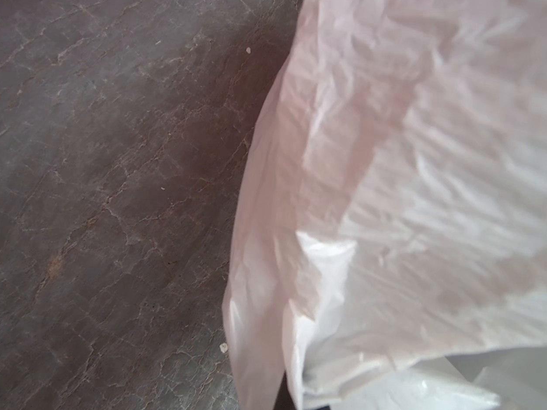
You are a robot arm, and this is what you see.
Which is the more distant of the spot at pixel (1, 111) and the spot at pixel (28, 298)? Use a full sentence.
Seen from the camera, of the spot at pixel (1, 111) and the spot at pixel (28, 298) the further one is the spot at pixel (1, 111).
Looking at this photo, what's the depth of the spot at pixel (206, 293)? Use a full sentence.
The camera is separated from the spot at pixel (206, 293) by 0.262 m.
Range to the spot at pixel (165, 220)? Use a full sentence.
Seen from the camera, the spot at pixel (165, 220) lies at a depth of 0.282 m.
